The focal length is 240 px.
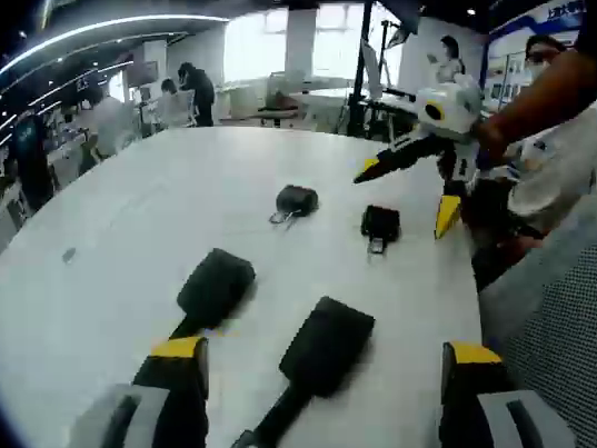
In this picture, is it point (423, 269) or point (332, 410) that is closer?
point (332, 410)

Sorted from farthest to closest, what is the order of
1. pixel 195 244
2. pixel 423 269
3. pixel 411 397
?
pixel 195 244 → pixel 423 269 → pixel 411 397

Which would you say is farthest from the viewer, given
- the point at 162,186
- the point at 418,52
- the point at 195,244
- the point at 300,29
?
the point at 300,29

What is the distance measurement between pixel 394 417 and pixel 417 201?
0.188 m

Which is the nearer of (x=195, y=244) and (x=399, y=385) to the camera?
(x=399, y=385)

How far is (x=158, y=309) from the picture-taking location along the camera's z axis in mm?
142

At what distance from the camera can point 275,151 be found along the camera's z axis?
0.279 m

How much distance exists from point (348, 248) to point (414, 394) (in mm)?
114

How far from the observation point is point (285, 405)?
0.097 m

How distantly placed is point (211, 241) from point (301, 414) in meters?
0.142

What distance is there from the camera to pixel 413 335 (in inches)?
4.85

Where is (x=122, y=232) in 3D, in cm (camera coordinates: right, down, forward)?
(-18.3, 0.8, 19.5)

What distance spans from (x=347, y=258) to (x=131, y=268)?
183 millimetres

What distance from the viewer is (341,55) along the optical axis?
69.98 inches

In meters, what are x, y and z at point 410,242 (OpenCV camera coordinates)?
(0.090, 0.015, 0.174)

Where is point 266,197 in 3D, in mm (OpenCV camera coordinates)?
(-30, -25, 218)

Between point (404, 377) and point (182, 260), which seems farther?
point (182, 260)

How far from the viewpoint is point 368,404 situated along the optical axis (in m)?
0.098

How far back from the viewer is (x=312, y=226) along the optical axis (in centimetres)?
19.0

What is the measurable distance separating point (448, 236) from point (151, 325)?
249mm

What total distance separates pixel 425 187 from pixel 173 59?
335.2cm

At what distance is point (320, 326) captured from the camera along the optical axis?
108 mm

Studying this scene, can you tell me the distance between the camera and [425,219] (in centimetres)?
19.1
